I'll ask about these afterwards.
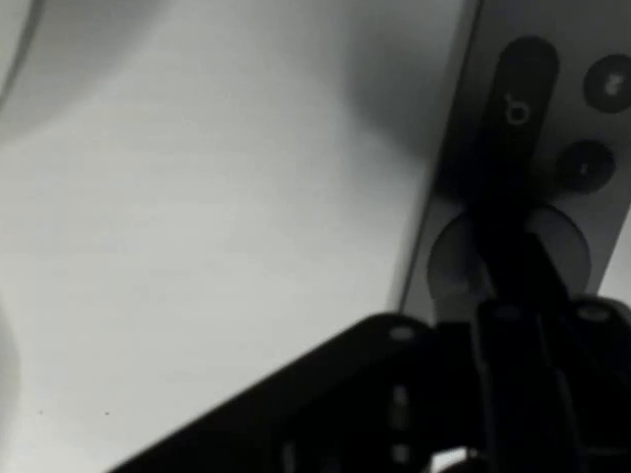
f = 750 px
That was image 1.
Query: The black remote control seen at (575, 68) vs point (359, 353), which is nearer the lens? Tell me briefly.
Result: Going with point (359, 353).
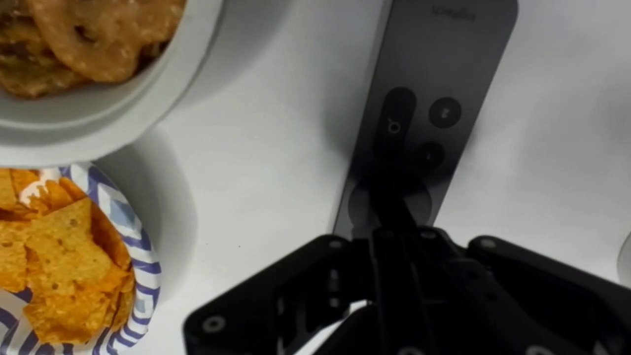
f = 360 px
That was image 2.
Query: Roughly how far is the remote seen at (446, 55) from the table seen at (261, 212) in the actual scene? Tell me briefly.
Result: Looks like 113 millimeters.
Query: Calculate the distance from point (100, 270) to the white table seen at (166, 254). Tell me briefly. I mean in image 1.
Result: roughly 18 millimeters
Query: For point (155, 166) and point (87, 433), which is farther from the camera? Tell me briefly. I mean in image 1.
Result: Point (87, 433) is deeper.
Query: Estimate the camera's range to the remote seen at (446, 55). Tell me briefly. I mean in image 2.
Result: I'd say 142 millimeters.
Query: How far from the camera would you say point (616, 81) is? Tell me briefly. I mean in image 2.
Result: Estimated at 146 millimeters.
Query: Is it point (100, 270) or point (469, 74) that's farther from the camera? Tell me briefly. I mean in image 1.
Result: Point (100, 270), I'd say.
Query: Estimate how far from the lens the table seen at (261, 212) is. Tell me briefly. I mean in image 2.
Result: The camera is 188 millimeters from the table seen at (261, 212).
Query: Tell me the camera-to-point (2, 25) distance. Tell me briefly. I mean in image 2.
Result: The camera is 134 millimeters from point (2, 25).
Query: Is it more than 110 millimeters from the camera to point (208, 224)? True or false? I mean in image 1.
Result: True.
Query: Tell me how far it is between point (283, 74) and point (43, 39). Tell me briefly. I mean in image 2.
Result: 91 millimeters
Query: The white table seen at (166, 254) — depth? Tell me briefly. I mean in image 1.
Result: Looks like 190 millimeters.
